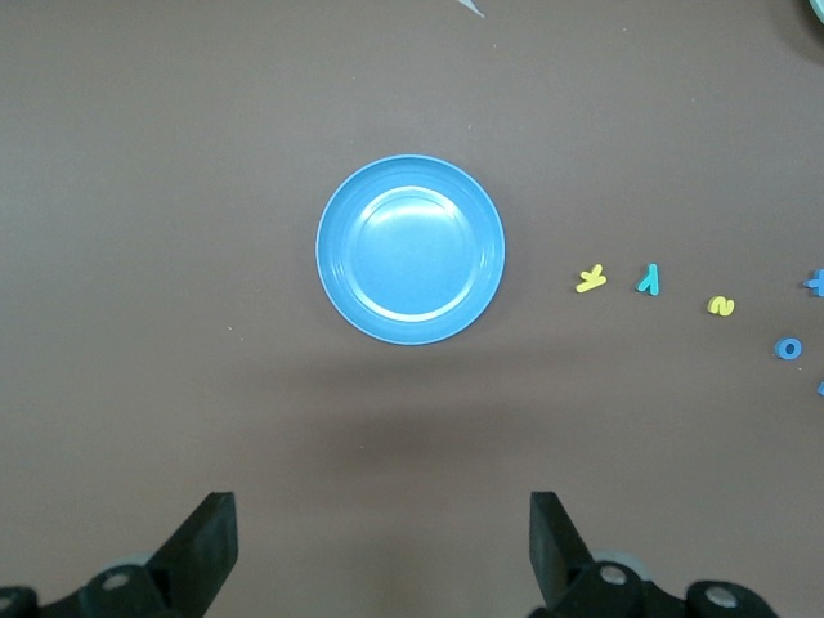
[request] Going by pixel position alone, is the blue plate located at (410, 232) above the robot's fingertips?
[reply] Yes.
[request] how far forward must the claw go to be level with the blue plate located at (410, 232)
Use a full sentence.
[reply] Depth-wise, along the approach, the blue plate located at (410, 232) lies in front of the fingers by 38.3 cm.
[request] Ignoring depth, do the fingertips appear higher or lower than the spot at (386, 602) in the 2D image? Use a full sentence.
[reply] In the 2D image, the fingertips appear higher than the spot at (386, 602).
